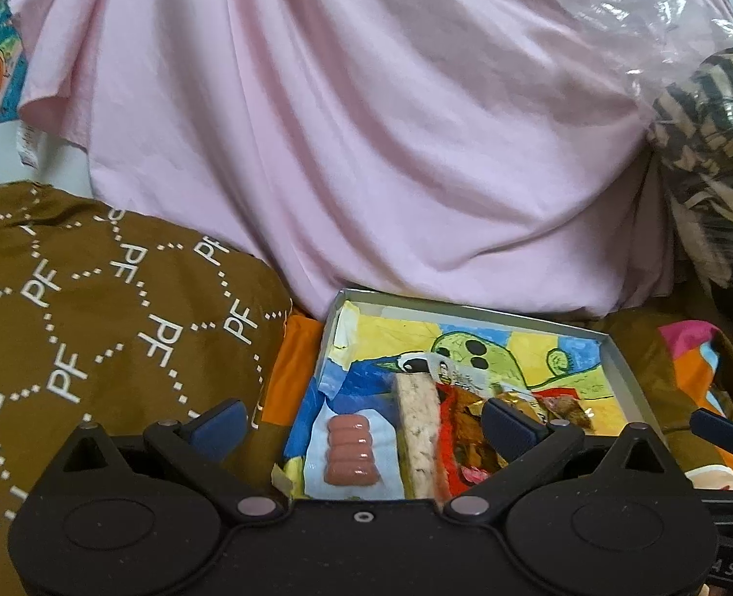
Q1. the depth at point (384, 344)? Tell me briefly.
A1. The distance from the camera to point (384, 344) is 0.376 m.

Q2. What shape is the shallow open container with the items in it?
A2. Rectangular

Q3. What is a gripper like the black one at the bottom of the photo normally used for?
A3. It is used for grasping and picking up objects.

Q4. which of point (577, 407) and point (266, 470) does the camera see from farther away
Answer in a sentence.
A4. Of point (577, 407) and point (266, 470), the camera is farther from point (577, 407).

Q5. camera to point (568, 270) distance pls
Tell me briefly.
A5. The camera depth at point (568, 270) is 0.432 m.

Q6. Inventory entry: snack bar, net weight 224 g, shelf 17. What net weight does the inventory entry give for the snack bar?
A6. 224 g

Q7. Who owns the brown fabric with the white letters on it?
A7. The photo doesn't show who owns it, so I can't tell.

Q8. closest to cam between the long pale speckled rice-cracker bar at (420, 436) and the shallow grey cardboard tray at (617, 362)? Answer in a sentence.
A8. Comparing the long pale speckled rice-cracker bar at (420, 436) with the shallow grey cardboard tray at (617, 362), the nearer to the camera is the long pale speckled rice-cracker bar.

